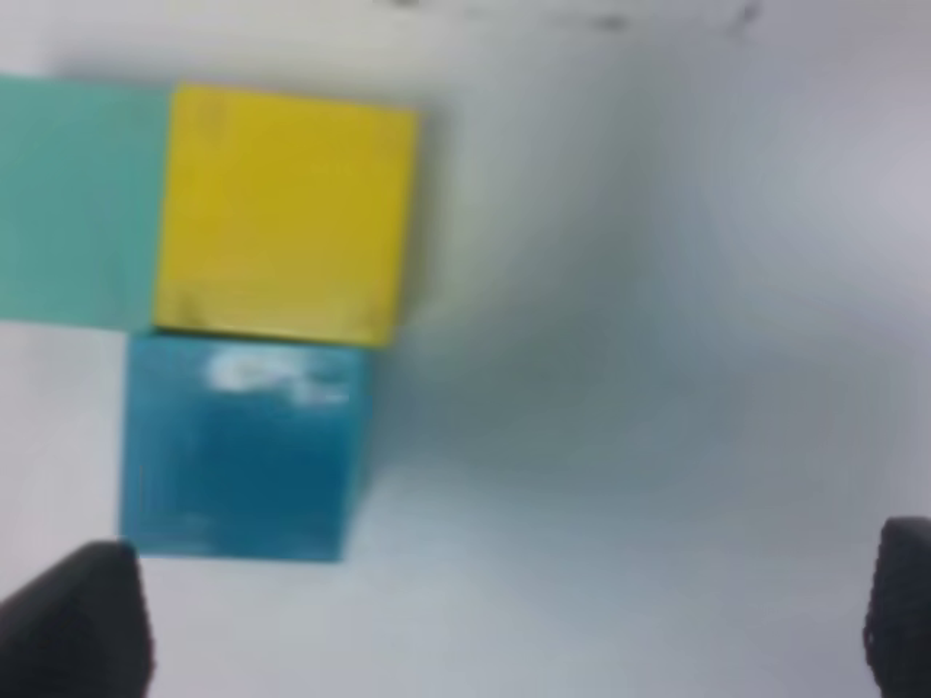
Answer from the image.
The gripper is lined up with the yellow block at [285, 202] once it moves 3.4 cm left and 4.1 cm up.
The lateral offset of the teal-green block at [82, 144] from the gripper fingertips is 6.7 cm left.
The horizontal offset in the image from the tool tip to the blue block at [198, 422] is 4.9 cm left.
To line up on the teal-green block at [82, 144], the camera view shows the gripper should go up.
